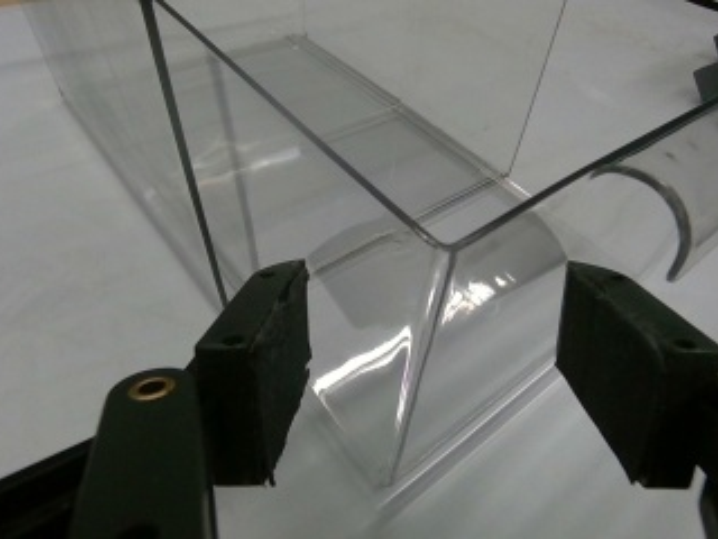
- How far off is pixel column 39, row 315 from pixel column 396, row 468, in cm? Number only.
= 14
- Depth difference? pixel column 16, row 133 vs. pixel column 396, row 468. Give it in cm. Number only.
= 11
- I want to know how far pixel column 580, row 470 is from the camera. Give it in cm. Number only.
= 15
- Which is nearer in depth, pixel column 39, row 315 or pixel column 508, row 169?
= pixel column 39, row 315
